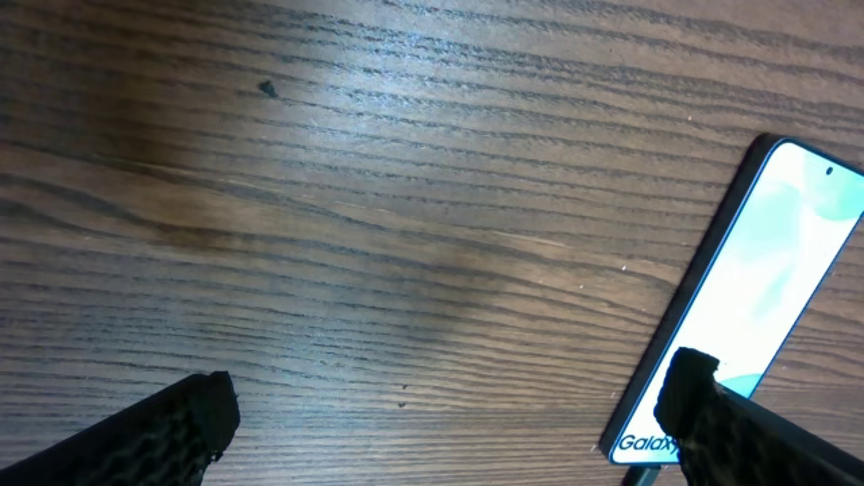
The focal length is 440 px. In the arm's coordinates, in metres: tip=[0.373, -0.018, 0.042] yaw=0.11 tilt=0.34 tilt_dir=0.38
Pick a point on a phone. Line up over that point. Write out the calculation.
Phone: pixel (790, 211)
Spot straight below the gripper: (379, 295)
Offset right in the image ≈ 0.167 m
Offset up in the image ≈ 0.017 m
Image right, in the arm's axes = (cos(yaw), sin(yaw)) = (cos(0.11), sin(0.11)) = (0.994, 0.110)
Image up, in the arm's axes = (-sin(yaw), cos(yaw)) = (-0.110, 0.994)
Move = offset right × image right + offset up × image up = 0.167 × (0.994, 0.110) + 0.017 × (-0.110, 0.994) = (0.164, 0.035) m
New position = tip + move = (0.373, -0.018) + (0.164, 0.035) = (0.537, 0.017) m
Distance to move = √(0.164² + 0.035²) = 0.168 m
Lined up before moving (within 0.02 m)? 0.168 ≥ 0.02, so no
